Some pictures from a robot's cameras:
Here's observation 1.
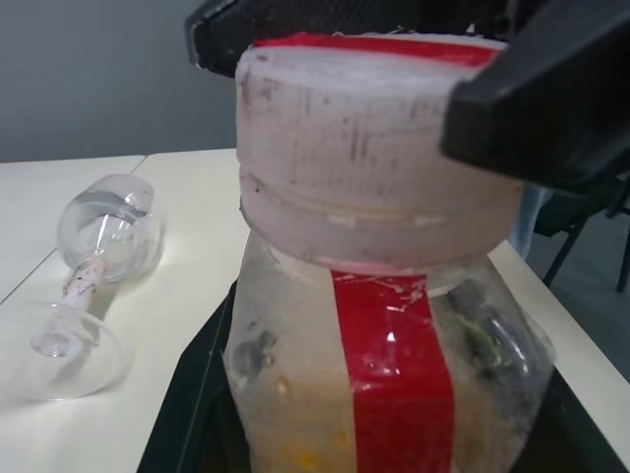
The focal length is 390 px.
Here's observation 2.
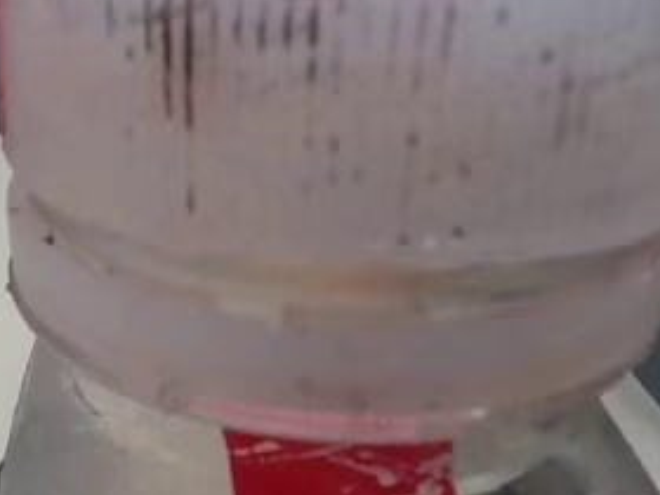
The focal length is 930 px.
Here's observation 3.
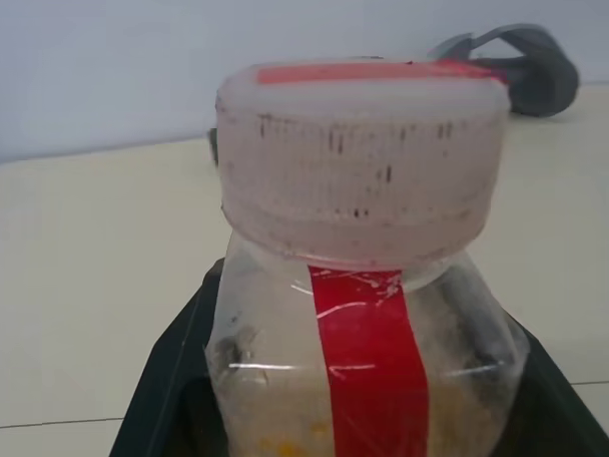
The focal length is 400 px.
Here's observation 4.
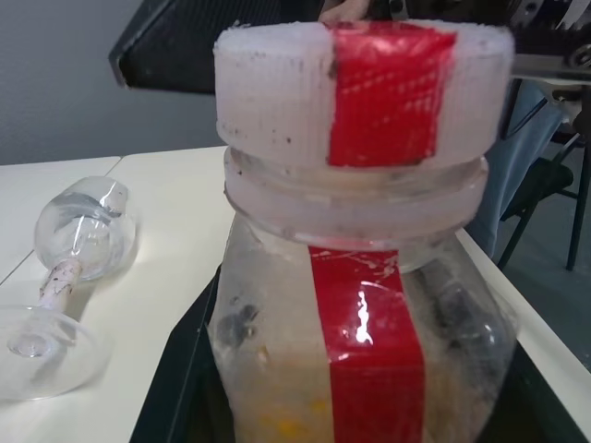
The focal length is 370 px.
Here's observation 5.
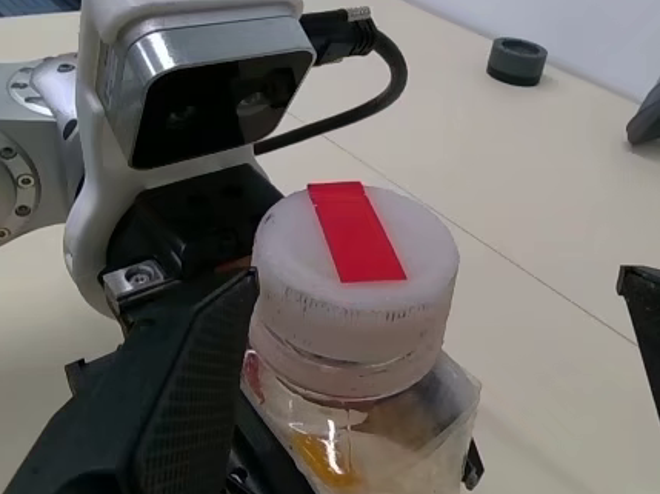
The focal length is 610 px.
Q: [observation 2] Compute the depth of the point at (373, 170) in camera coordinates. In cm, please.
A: About 6.2 cm
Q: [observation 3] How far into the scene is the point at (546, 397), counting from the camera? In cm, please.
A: About 6.3 cm
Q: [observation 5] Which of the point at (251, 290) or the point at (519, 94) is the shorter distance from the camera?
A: The point at (251, 290)
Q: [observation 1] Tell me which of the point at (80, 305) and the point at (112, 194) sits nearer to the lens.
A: The point at (80, 305)
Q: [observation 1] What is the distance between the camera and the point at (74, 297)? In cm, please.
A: About 22.6 cm
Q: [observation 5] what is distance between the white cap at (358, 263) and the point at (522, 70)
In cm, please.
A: About 61.8 cm
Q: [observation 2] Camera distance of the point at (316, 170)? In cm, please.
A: About 6.2 cm
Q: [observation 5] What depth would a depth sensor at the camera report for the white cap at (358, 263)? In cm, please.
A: About 11.6 cm
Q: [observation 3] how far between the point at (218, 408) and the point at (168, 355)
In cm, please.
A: About 1.2 cm
